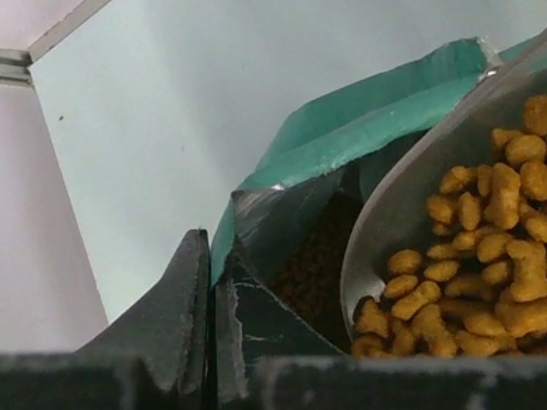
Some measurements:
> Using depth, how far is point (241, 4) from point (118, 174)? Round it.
21 cm
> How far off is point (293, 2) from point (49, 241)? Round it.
37 cm
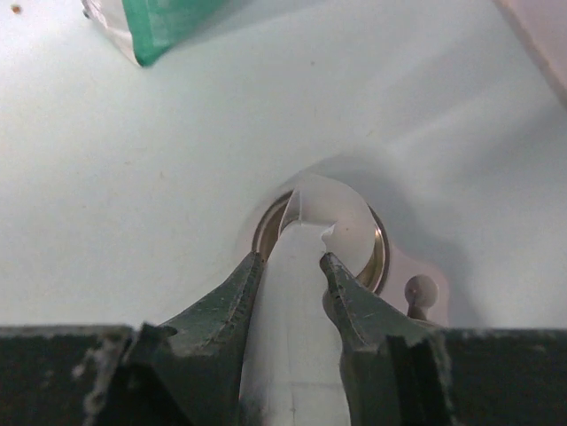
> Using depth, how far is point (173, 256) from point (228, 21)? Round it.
27 cm
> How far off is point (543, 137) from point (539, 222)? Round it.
11 cm
